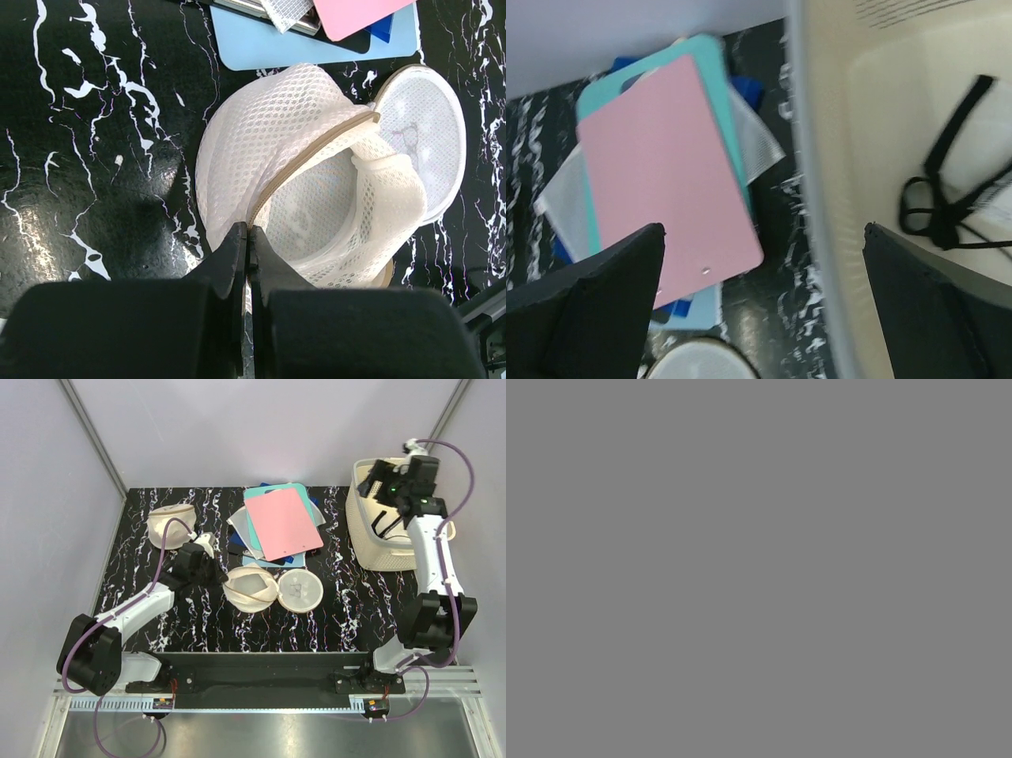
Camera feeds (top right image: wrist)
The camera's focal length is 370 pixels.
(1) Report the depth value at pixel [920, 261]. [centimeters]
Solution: 9.9
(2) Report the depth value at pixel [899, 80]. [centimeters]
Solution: 42.2
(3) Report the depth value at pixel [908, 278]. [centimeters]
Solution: 10.1
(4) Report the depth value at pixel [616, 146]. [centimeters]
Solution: 53.2
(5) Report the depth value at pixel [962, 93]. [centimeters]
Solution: 39.2
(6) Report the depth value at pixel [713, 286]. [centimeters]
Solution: 46.4
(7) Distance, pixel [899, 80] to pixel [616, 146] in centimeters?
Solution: 38.7
